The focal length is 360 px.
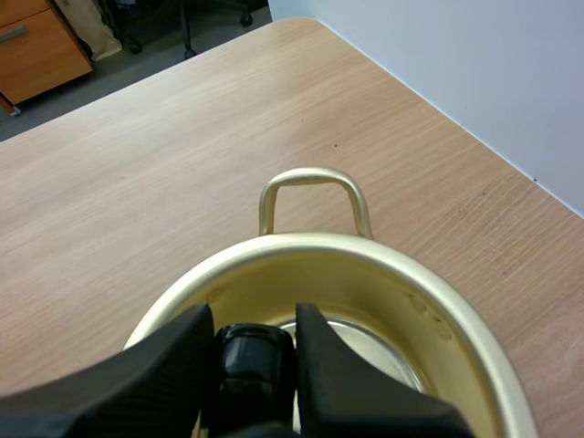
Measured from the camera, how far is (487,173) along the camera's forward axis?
26.1 cm

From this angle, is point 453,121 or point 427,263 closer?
point 427,263

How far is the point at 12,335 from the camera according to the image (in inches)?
9.77

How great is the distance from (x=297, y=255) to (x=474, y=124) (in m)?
0.199

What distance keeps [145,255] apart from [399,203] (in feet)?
0.638

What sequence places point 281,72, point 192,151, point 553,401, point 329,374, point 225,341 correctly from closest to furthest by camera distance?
point 329,374 < point 225,341 < point 553,401 < point 192,151 < point 281,72

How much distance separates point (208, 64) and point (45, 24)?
162.9cm

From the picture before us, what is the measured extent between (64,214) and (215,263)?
213 mm

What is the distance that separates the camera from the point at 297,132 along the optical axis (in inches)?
12.46

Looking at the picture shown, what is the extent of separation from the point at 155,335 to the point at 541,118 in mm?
251

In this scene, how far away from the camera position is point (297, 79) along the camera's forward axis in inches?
14.15

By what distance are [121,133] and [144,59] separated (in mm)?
1681

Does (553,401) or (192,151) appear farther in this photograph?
(192,151)

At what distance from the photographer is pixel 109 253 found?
275mm

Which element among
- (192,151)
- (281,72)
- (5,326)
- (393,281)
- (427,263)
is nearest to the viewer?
(393,281)

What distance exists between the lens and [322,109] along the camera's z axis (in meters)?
0.329

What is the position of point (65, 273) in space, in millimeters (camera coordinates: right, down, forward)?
(-177, 39, 271)

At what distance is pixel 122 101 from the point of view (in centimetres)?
38.7

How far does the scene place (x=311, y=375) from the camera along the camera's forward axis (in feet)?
0.231

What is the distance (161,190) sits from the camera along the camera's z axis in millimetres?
303

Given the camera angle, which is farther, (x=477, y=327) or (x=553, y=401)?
(x=553, y=401)

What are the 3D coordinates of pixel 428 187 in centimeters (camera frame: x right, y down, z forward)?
(10.0, -2.6, 26.3)

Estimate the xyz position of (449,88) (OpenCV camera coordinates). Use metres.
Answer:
(0.124, -0.107, 0.281)
